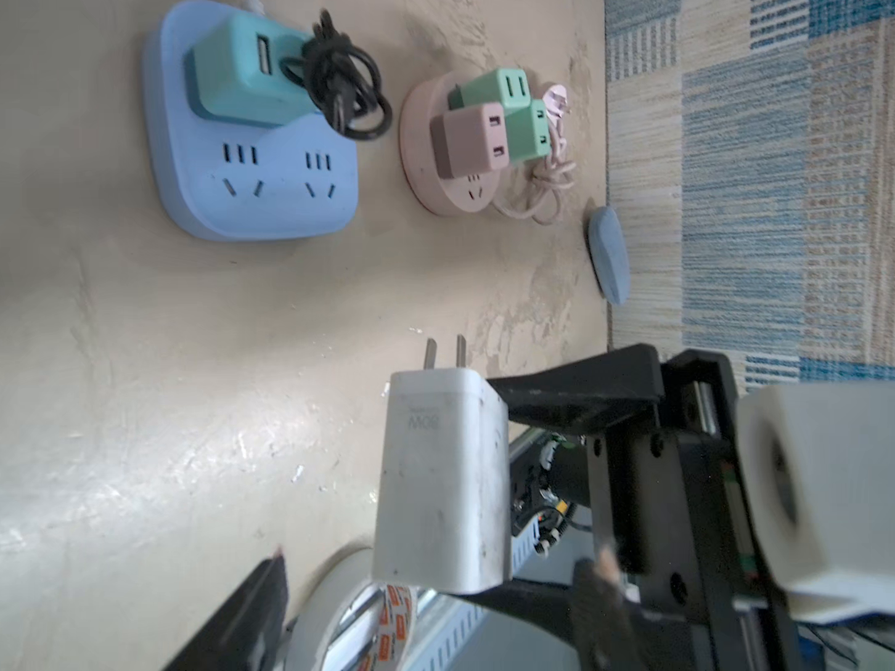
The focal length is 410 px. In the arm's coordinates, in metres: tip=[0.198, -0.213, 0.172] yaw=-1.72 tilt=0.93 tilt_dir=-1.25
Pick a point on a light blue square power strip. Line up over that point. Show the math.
Light blue square power strip: pixel (246, 187)
Spot straight below the gripper: (172, 381)
Offset right in the picture ≈ 0.029 m
Offset up in the picture ≈ 0.087 m
Picture right, in the arm's axes = (cos(yaw), sin(yaw)) = (cos(-1.72), sin(-1.72)) = (-0.149, -0.989)
Picture up, in the arm's axes = (-sin(yaw), cos(yaw)) = (0.989, -0.149)
Move = offset right × picture right + offset up × picture up = 0.029 × (-0.149, -0.989) + 0.087 × (0.989, -0.149) = (0.082, -0.042) m
Target = tip + move = (0.198, -0.213) + (0.082, -0.042) = (0.280, -0.255) m
Distance to move = √(0.082² + (-0.042)²) = 0.092 m
Lined up already (within 0.02 m)? 0.092 ≥ 0.02, so no
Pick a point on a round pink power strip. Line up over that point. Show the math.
Round pink power strip: pixel (425, 187)
Spot straight below the gripper: (172, 381)
Offset right in the picture ≈ 0.176 m
Offset up in the picture ≈ 0.103 m
Picture right, in the arm's axes = (cos(yaw), sin(yaw)) = (cos(-1.72), sin(-1.72)) = (-0.149, -0.989)
Picture up, in the arm's axes = (-sin(yaw), cos(yaw)) = (0.989, -0.149)
Move = offset right × picture right + offset up × picture up = 0.176 × (-0.149, -0.989) + 0.103 × (0.989, -0.149) = (0.076, -0.189) m
Target = tip + move = (0.198, -0.213) + (0.076, -0.189) = (0.274, -0.402) m
Distance to move = √(0.076² + (-0.189)²) = 0.204 m
Lined up already (within 0.02 m)? 0.204 ≥ 0.02, so no
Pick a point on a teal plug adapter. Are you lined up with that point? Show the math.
Teal plug adapter: pixel (240, 73)
Spot straight below the gripper: (172, 381)
Offset right in the picture ≈ 0.011 m
Offset up in the picture ≈ 0.122 m
Picture right, in the arm's axes = (cos(yaw), sin(yaw)) = (cos(-1.72), sin(-1.72)) = (-0.149, -0.989)
Picture up, in the arm's axes = (-sin(yaw), cos(yaw)) = (0.989, -0.149)
Move = offset right × picture right + offset up × picture up = 0.011 × (-0.149, -0.989) + 0.122 × (0.989, -0.149) = (0.119, -0.029) m
Target = tip + move = (0.198, -0.213) + (0.119, -0.029) = (0.317, -0.242) m
Distance to move = √(0.119² + (-0.029)²) = 0.122 m
Lined up (within 0.02 m)? 0.122 ≥ 0.02, so no
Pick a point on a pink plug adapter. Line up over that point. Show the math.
Pink plug adapter: pixel (466, 139)
Spot straight below the gripper: (172, 381)
Offset right in the picture ≈ 0.192 m
Offset up in the picture ≈ 0.135 m
Picture right, in the arm's axes = (cos(yaw), sin(yaw)) = (cos(-1.72), sin(-1.72)) = (-0.149, -0.989)
Picture up, in the arm's axes = (-sin(yaw), cos(yaw)) = (0.989, -0.149)
Move = offset right × picture right + offset up × picture up = 0.192 × (-0.149, -0.989) + 0.135 × (0.989, -0.149) = (0.105, -0.210) m
Target = tip + move = (0.198, -0.213) + (0.105, -0.210) = (0.303, -0.423) m
Distance to move = √(0.105² + (-0.210)²) = 0.235 m
Lined up already (within 0.02 m)? 0.235 ≥ 0.02, so no
